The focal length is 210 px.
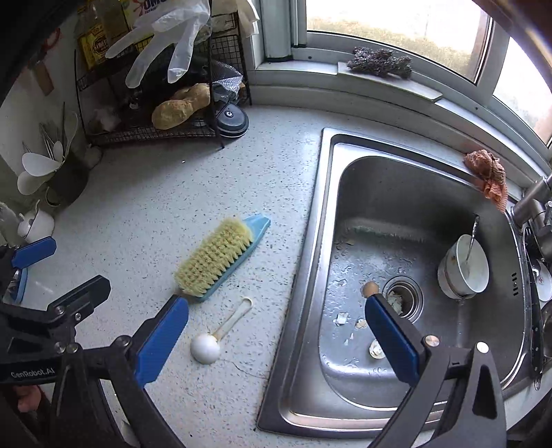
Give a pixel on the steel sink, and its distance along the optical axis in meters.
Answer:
(314, 215), 0.235 meters

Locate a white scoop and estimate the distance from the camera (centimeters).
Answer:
(206, 346), 17.0 centimeters

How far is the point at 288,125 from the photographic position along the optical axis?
326 mm

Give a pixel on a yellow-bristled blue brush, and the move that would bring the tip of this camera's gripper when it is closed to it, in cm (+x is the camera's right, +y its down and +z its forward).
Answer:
(220,258), offset (-5.5, -1.3, 6.4)

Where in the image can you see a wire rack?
[167, 134]

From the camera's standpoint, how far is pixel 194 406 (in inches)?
5.75

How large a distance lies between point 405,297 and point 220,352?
392 mm

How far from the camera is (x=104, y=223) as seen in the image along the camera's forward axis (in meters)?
0.258

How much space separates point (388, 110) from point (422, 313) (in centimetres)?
41.6

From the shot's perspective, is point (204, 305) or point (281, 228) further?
point (281, 228)

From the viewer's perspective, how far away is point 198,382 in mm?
160

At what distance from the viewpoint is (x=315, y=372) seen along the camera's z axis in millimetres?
166

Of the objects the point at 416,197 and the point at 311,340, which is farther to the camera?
the point at 416,197

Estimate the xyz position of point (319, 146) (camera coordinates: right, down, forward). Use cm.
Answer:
(6.4, -13.2, 29.6)

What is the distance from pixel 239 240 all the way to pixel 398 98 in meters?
0.369

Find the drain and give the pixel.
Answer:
(403, 296)

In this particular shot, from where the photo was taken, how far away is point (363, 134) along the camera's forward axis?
30.1cm

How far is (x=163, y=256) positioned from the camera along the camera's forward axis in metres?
0.225

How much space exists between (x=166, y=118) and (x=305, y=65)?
278 millimetres

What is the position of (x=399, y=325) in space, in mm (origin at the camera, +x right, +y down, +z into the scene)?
(53, 39, 74)

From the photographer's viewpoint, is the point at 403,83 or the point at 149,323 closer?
the point at 149,323

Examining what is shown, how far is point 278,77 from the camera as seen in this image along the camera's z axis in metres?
0.315
